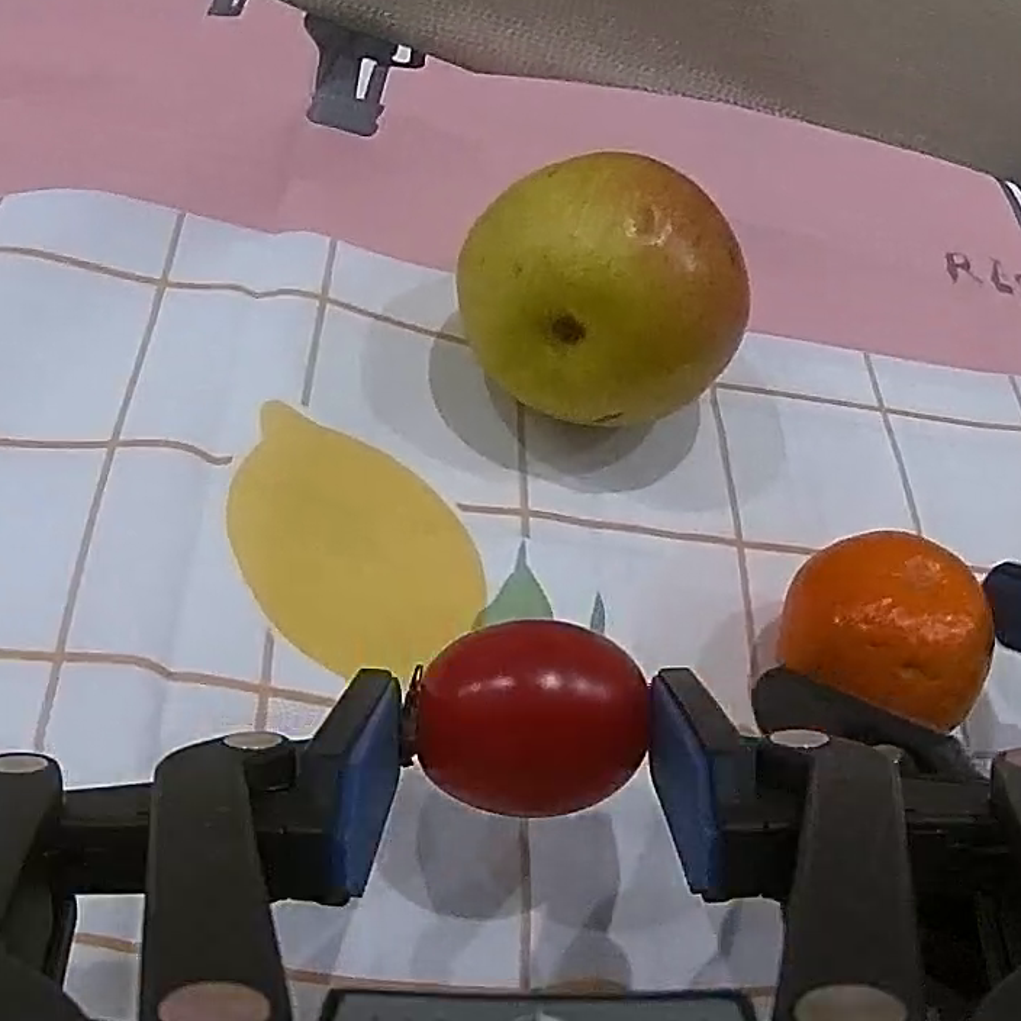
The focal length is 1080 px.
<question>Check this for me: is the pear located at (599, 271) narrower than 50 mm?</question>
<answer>nope</answer>
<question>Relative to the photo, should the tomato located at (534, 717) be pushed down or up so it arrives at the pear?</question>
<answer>up</answer>
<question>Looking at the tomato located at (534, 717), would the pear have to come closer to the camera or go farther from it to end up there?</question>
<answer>closer</answer>
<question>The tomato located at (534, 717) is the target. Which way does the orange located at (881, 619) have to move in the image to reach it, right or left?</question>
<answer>left</answer>
